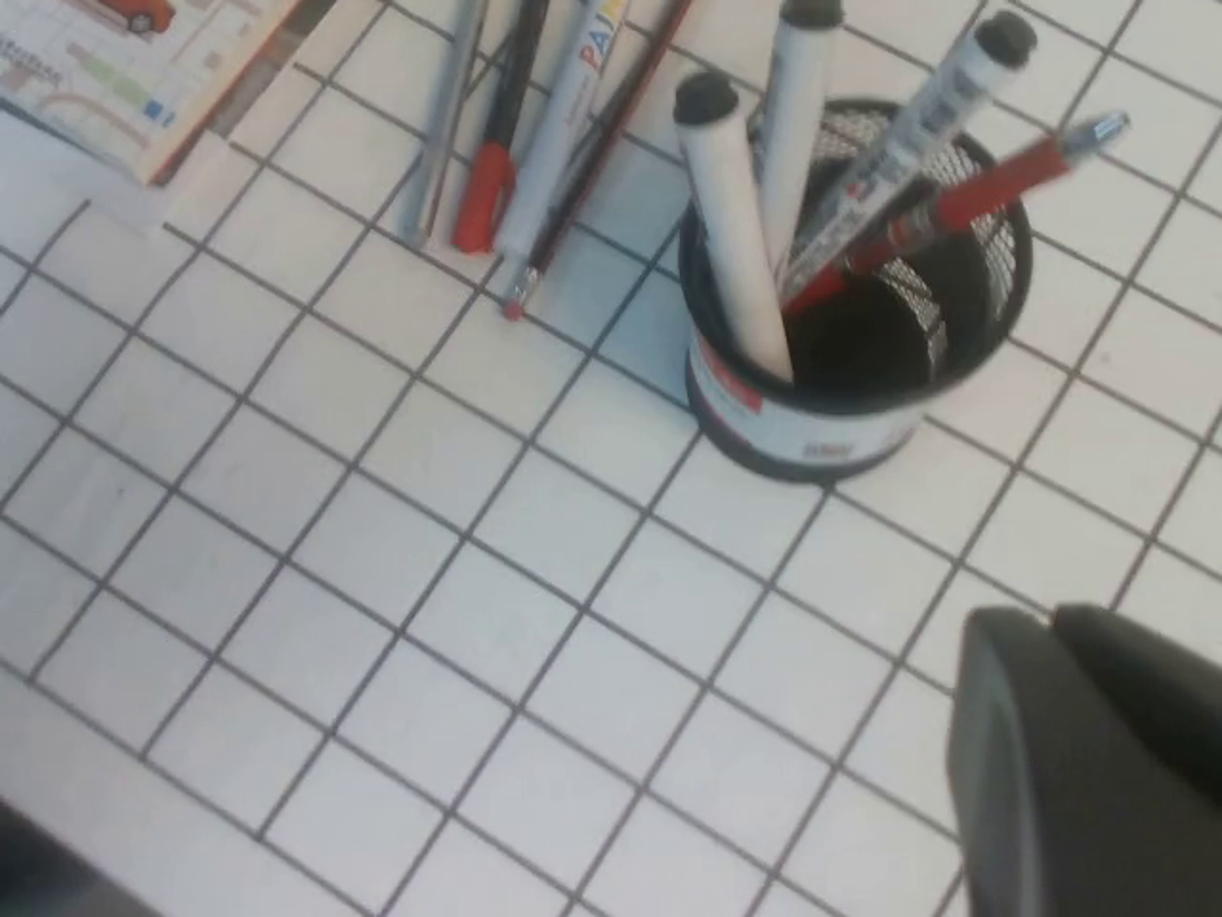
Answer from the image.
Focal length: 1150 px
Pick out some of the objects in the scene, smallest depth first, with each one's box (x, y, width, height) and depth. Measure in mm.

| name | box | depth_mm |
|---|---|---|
| white paint marker | [783, 11, 254, 291] | 271 |
| white paint marker | [674, 73, 118, 309] | 274 |
| white paint marker | [760, 0, 84, 281] | 282 |
| red pen | [785, 113, 345, 204] | 304 |
| black mesh pen holder | [680, 99, 353, 384] | 386 |
| red pen | [453, 0, 97, 254] | 413 |
| white marker | [495, 0, 135, 262] | 416 |
| book | [0, 0, 298, 183] | 416 |
| silver pen | [405, 0, 86, 245] | 423 |

